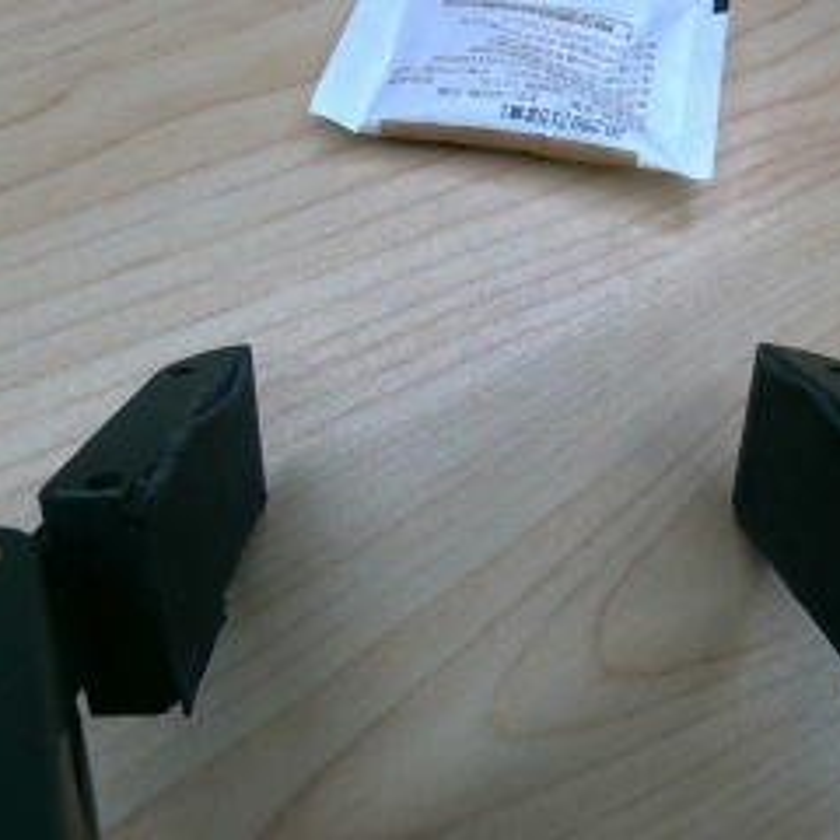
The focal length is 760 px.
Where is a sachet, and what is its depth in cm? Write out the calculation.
Pixel: (523, 82)
Edge pixels: (331, 59), (718, 91)
Size in the image = √((718 − 331)² + (91 − 59)²) = 388 px
Actual size ≈ 6.9 cm
Depth = focal length × actual size / size in the image = 760 × 6.9 / 388 = 13.5 cm
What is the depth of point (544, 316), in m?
0.118
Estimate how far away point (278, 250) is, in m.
0.123
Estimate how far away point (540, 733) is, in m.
0.093
